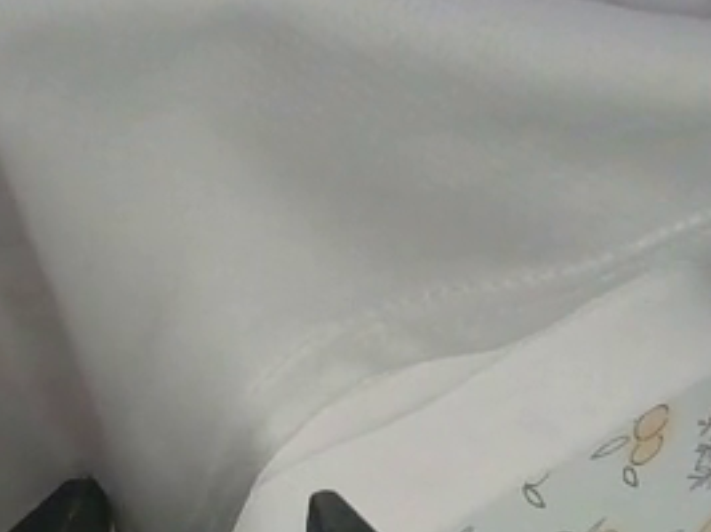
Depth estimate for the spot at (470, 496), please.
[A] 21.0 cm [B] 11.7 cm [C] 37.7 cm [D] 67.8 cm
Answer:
A
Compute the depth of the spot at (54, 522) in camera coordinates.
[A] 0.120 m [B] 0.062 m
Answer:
A
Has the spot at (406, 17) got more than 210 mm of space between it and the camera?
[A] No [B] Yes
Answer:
A
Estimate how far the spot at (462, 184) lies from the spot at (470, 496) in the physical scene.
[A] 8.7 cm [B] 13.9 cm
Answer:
A
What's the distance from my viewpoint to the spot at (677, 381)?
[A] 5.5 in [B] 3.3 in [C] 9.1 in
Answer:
C
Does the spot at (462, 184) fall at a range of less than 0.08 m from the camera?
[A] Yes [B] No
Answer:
B
